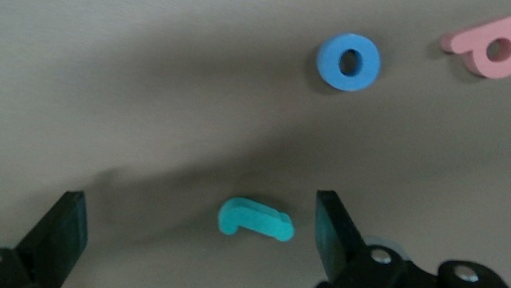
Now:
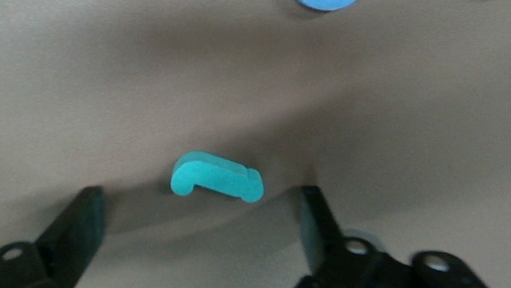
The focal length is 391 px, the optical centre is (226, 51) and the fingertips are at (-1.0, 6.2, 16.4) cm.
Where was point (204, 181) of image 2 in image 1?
[246, 223]
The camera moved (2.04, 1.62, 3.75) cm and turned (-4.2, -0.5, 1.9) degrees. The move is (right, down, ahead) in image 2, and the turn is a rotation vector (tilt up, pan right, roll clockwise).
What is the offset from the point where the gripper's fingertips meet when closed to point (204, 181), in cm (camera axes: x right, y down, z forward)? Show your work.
Same point in image 1: (246, 223)
Lens distortion: small
Without the rotation = (246, 223) rotated by (4.2, 0.5, -1.9) degrees = (254, 189)
Disparity in x = 254 - 204 = 50 px
Pixels from centre = 254 - 226 = 28 px
Depth = (focal length × move right - pixels from centre × move ahead) / disparity = (391 × 2.04 - 28 × 3.75) / 50 = (797.64 - 105) / 50 = 692.64 / 50 = 13.9 cm
Right of the camera = (x - centre x) × depth / focal length = (204 - 226) × 13.9 / 391 = -0.8 cm
Down from the camera = (y - centre y) × depth / focal length = (181 - 51) × 13.9 / 391 = 4.6 cm
From the fingertips = (right, down, depth) - fingertips = (-0.8, 4.6, 13.9) - (-1.0, 6.2, 16.4) = (0.2, -1.6, -2.5) cm
Between the fingers? no
